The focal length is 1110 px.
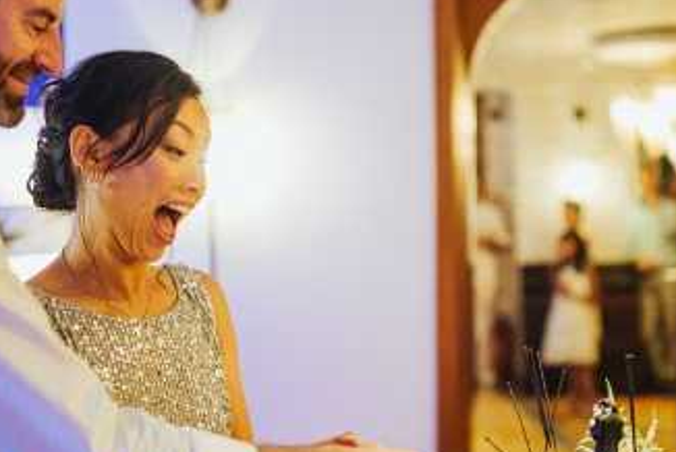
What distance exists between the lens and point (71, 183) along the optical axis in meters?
1.64

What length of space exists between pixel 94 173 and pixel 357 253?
259 cm

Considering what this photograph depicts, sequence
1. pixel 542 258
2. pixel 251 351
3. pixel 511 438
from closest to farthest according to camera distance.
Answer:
pixel 251 351 < pixel 511 438 < pixel 542 258

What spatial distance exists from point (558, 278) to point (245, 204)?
15.1 ft

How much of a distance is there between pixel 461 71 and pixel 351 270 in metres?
0.90

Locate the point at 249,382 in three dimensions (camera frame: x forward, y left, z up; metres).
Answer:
(4.12, 0.33, -0.58)

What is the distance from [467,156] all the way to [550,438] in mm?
2711

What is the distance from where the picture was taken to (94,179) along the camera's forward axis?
1.59 meters

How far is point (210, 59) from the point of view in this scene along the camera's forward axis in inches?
161

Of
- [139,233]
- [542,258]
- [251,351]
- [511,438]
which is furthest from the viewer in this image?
[542,258]

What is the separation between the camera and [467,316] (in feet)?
14.4

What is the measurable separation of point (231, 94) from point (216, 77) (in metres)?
0.08

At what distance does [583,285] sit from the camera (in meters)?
8.20

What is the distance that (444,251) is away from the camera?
413 centimetres

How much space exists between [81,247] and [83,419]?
65 cm

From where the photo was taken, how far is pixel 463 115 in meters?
4.30

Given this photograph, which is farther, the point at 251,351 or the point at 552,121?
the point at 552,121

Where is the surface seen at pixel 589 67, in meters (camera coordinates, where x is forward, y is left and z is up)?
(10.43, -2.36, 1.48)

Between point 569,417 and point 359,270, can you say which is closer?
point 359,270

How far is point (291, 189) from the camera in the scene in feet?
13.5

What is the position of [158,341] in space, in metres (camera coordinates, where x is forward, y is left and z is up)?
(1.64, 0.26, -0.17)

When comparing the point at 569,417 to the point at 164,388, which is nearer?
the point at 164,388

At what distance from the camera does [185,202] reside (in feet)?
5.29
